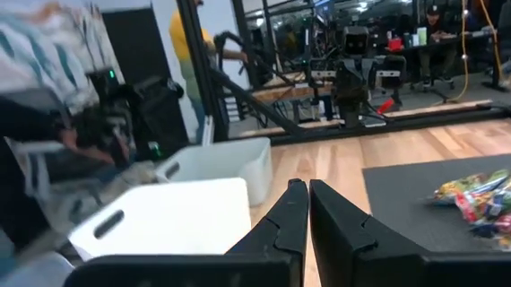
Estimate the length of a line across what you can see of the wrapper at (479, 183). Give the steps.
Actual size ≈ 11.2 cm
Opposite edges: (433, 199), (509, 174)
Apparent size = sqrt((509 - 433)^2 + (199 - 174)^2) = 80 px
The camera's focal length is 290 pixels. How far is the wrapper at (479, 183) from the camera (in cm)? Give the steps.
Distance = focal length * actual size / apparent size = 290 * 11.2 / 80 = 40.6 cm
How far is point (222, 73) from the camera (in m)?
0.76
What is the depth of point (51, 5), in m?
2.48
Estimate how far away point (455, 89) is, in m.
4.53
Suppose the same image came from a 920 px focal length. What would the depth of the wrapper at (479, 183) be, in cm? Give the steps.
Distance = focal length * actual size / apparent size = 920 * 11.2 / 80 = 128.8 cm
